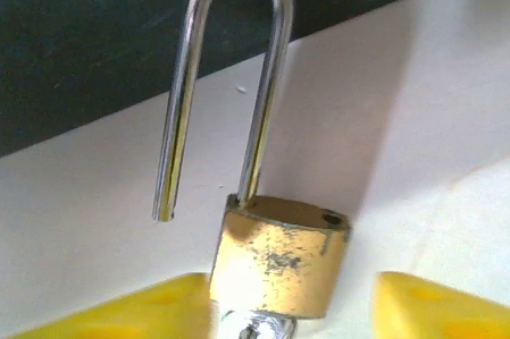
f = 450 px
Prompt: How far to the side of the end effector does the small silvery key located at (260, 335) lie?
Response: left 8 mm

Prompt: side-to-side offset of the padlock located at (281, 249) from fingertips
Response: left 3 mm

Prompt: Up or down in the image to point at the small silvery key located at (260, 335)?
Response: down

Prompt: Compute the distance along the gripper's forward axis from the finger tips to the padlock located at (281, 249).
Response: 10 mm

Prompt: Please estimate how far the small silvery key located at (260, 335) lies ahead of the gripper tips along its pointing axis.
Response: 14 mm

